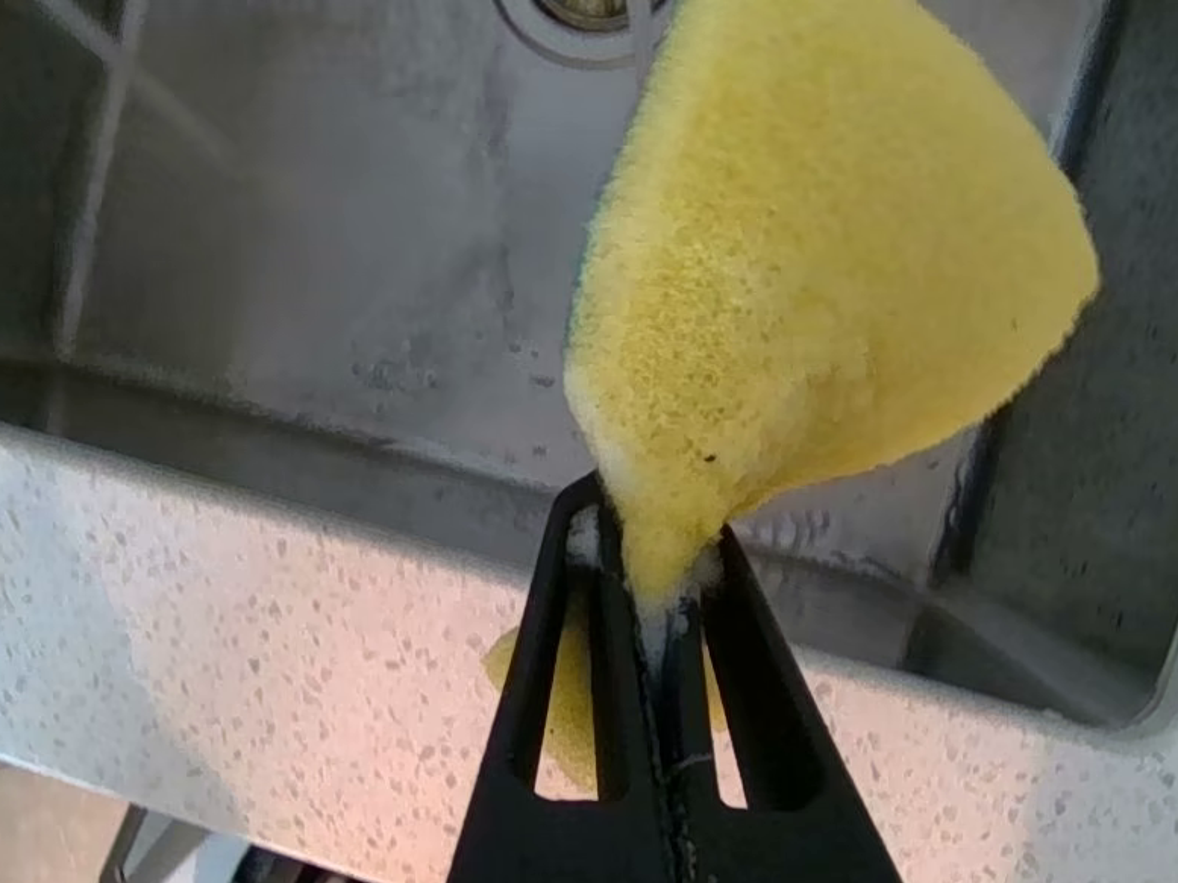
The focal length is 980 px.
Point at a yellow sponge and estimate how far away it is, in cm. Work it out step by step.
Location: (837, 282)
Edges: (565, 368), (1012, 101)
Span in pixels = sqrt((1012 - 565)^2 + (368 - 101)^2) = 521 px
Actual span: about 5.4 cm
Distance from the camera = focal length * actual span / span in pixels = 980 * 5.4 / 521 = 10.2 cm
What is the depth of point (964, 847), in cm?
27.2
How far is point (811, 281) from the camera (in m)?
0.095
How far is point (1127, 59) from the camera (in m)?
0.424
